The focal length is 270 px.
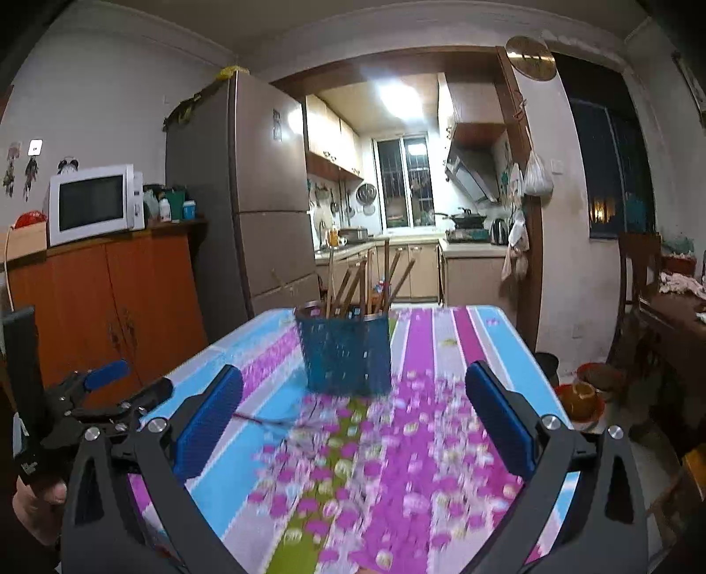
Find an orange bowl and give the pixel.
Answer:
[578, 398]

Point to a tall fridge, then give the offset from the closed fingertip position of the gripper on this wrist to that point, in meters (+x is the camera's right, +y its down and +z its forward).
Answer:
(260, 199), offset (-0.407, -0.440, 0.952)

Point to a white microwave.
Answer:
(95,203)

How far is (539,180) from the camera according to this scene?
1103 mm

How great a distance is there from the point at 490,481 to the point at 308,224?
4.716ft

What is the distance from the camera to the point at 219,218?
1025mm

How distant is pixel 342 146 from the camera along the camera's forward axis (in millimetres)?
2718

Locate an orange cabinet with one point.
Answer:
(110, 300)

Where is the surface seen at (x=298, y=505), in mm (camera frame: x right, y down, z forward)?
(-60, 227, 218)

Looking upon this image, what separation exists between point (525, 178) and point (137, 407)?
1.65 meters

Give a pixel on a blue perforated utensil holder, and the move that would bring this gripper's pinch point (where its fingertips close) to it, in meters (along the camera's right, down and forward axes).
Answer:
(347, 353), offset (-0.012, 0.054, 0.262)

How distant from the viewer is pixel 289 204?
1284mm

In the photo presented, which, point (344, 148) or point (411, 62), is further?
point (344, 148)

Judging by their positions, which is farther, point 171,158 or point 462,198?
point 462,198

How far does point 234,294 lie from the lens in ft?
3.55

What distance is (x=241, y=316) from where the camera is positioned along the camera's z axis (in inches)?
43.22

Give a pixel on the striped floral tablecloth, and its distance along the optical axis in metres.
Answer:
[441, 442], 0.292 metres

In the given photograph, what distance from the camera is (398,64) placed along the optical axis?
1.27 meters

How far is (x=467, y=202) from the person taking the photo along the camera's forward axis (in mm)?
3095

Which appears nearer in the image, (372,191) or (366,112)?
(366,112)

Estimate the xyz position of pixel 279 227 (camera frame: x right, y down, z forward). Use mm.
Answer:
(-353, -304, 1211)

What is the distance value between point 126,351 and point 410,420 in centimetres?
95.6

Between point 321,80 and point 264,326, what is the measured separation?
1694mm
